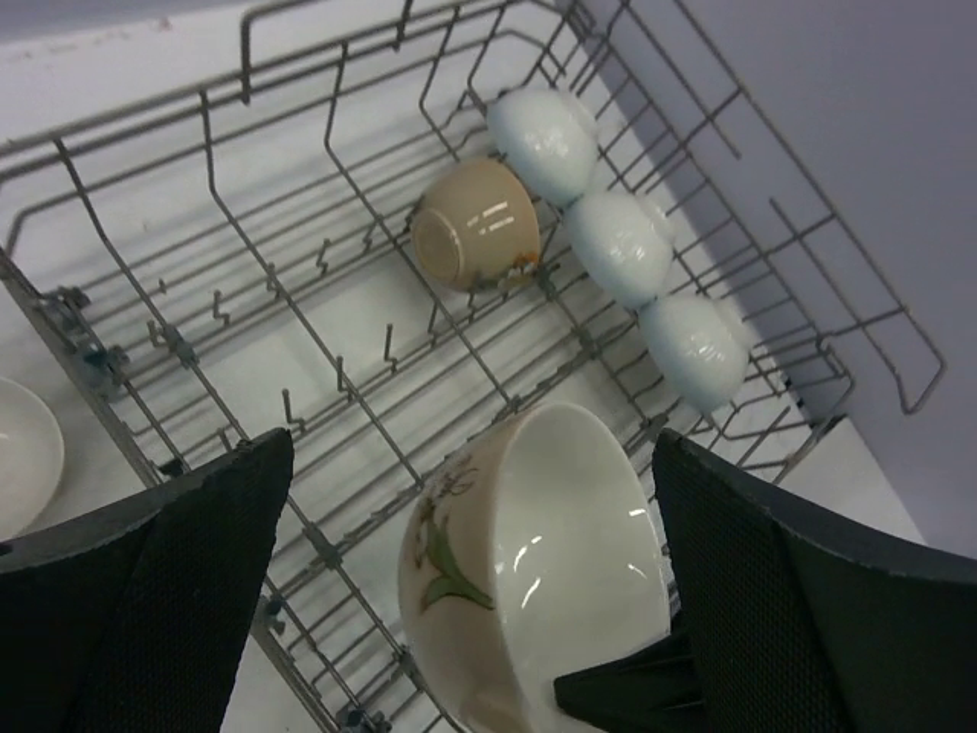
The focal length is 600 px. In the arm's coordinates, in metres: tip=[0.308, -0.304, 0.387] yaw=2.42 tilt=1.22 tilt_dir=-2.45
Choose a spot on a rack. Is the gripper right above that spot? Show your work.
Rack: pixel (235, 290)
Spot straight below the gripper: (305, 548)
Offset right in the image ≈ -0.078 m
Offset up in the image ≈ 0.205 m
Image right, in the arm's axes = (cos(yaw), sin(yaw)) = (cos(2.42), sin(2.42)) = (-0.751, 0.661)
Image up, in the arm's axes = (-sin(yaw), cos(yaw)) = (-0.661, -0.751)
Move = offset right × image right + offset up × image up = -0.078 × (-0.751, 0.661) + 0.205 × (-0.661, -0.751) = (-0.077, -0.206) m
New position = tip + move = (0.308, -0.304) + (-0.077, -0.206) = (0.231, -0.510) m
Distance to move = √((-0.077)² + (-0.206)²) = 0.220 m
Lined up (within 0.02 m)? 0.220 ≥ 0.02, so no
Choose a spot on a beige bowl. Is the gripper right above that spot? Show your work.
Beige bowl: pixel (473, 225)
Spot straight below the gripper: (305, 548)
Offset right in the image ≈ 0.090 m
Offset up in the image ≈ 0.237 m
Image right, in the arm's axes = (cos(yaw), sin(yaw)) = (cos(2.42), sin(2.42)) = (-0.751, 0.661)
Image up, in the arm's axes = (-sin(yaw), cos(yaw)) = (-0.661, -0.751)
Move = offset right × image right + offset up × image up = 0.090 × (-0.751, 0.661) + 0.237 × (-0.661, -0.751) = (-0.224, -0.118) m
New position = tip + move = (0.308, -0.304) + (-0.224, -0.118) = (0.084, -0.422) m
Distance to move = √((-0.224)² + (-0.118)²) = 0.253 m
Lined up (within 0.02 m)? 0.253 ≥ 0.02, so no
